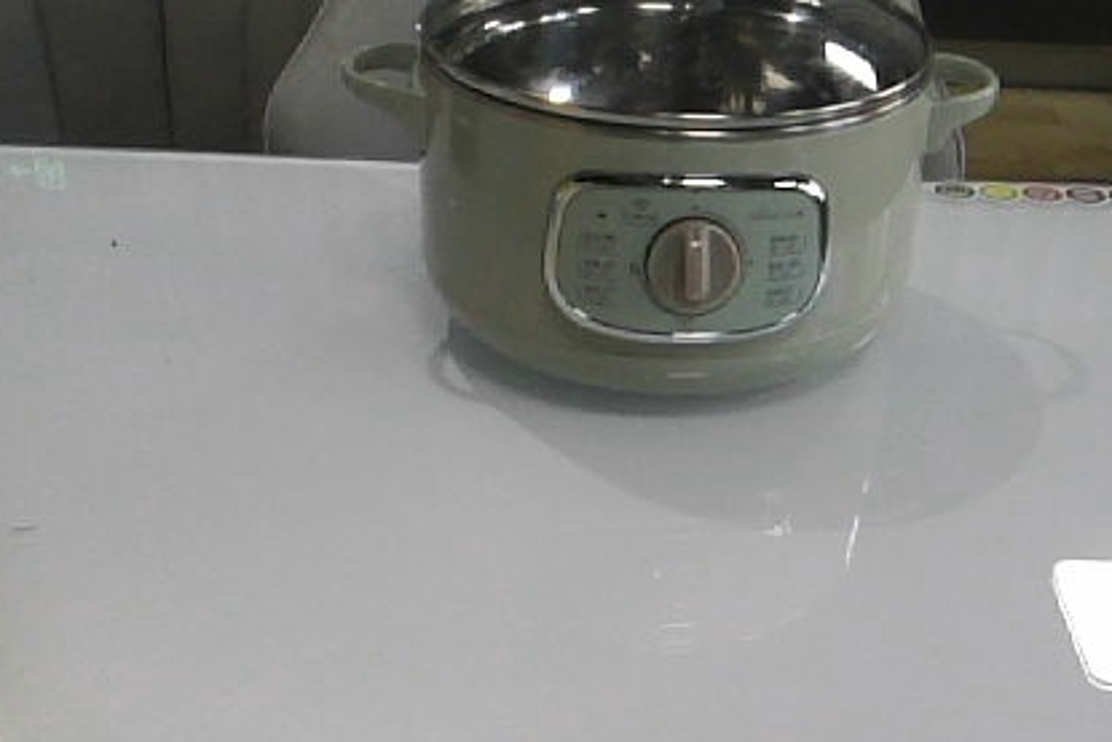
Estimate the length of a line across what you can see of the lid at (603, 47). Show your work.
True span ≈ 22.9 cm
Endpoints: (424, 45), (928, 51)
Span in pixels = √((928 - 424)² + (51 - 45)²) = 504 px
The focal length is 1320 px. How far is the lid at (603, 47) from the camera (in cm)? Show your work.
Distance = focal length × true span / span in pixels = 1320 × 22.9 / 504 = 60.0 cm
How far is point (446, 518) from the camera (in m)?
0.544
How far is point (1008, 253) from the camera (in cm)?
78.1
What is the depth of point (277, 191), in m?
0.799
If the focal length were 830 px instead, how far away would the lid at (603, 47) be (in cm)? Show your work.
Distance = focal length × true span / span in pixels = 830 × 22.9 / 504 = 37.7 cm
